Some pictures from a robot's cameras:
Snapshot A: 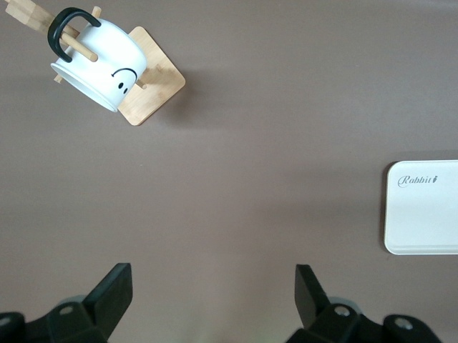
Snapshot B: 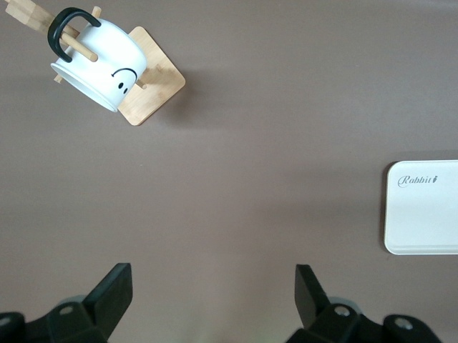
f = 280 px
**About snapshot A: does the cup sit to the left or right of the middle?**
left

